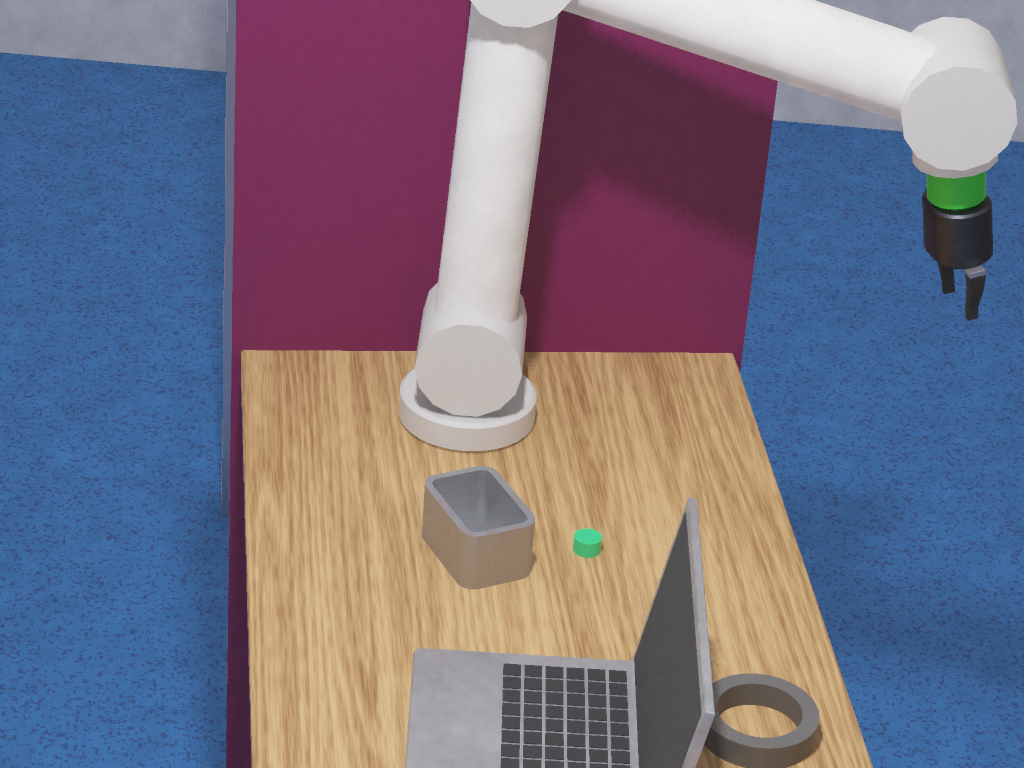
How far is the bin at pixel (478,527) from where the picture was taken? A rough figure will do. Answer: 2.6 m
Now find how far the cap at pixel (587,543) is from the bin at pixel (478,527). A rough figure will do. Answer: 0.1 m
Estimate how far from the lens the surface at (452,753) is. A rough figure will do. Answer: 2.3 m
Give the depth of the cap at pixel (587,543) relative to the camera. A rough figure will do. Answer: 2.5 m
What's the depth of the surface at (535,703) in this frame? A rough figure will do. Answer: 2.3 m
Work out how far the surface at (977,87) is from the camera's viewpoint. A rough figure will do. Answer: 2.5 m
Please report the distance between the lens and the surface at (477,62). A rough figure will do. Answer: 2.5 m
What's the depth to the surface at (424,671)? A rough figure will do. Answer: 2.4 m
